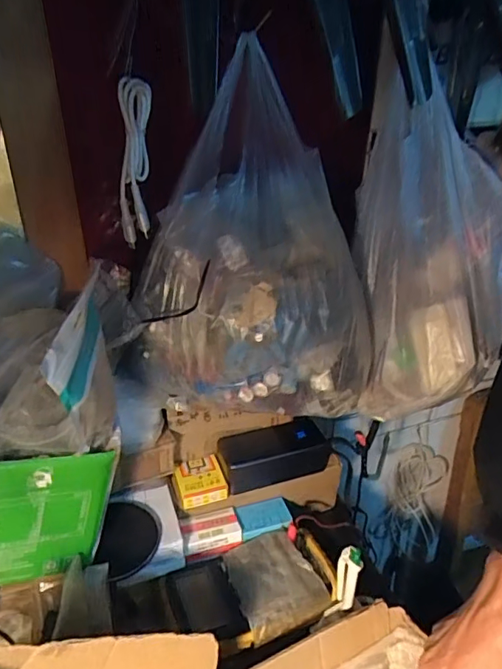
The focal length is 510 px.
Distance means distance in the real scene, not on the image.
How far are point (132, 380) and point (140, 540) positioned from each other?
17.0 centimetres

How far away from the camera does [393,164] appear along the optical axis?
0.51 meters

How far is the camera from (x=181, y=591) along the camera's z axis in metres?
0.54

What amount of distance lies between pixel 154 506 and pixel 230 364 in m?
0.23

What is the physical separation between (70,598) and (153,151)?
16.22 inches

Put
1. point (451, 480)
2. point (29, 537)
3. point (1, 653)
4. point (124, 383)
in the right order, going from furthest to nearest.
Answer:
point (451, 480) > point (124, 383) > point (29, 537) > point (1, 653)

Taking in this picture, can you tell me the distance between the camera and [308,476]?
637 millimetres

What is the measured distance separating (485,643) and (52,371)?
34.6cm

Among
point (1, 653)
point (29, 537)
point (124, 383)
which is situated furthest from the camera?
point (124, 383)

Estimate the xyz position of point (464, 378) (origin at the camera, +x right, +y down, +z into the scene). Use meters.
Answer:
(0.220, 0.045, 0.520)

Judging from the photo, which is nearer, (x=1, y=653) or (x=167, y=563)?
(x=1, y=653)

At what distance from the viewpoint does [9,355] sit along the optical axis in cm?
42.7

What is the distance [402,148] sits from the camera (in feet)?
1.66

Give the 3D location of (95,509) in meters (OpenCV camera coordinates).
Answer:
(-0.141, 0.159, 0.459)

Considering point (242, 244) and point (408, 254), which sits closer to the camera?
point (242, 244)

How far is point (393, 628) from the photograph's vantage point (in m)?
0.49

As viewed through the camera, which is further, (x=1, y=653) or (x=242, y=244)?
(x=242, y=244)

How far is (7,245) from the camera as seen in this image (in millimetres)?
503

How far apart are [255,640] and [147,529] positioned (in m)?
0.16

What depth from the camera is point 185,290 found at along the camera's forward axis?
17.88 inches

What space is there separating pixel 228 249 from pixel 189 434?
0.829 ft

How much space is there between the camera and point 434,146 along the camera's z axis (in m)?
0.50

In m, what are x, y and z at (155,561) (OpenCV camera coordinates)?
(-0.101, 0.239, 0.532)
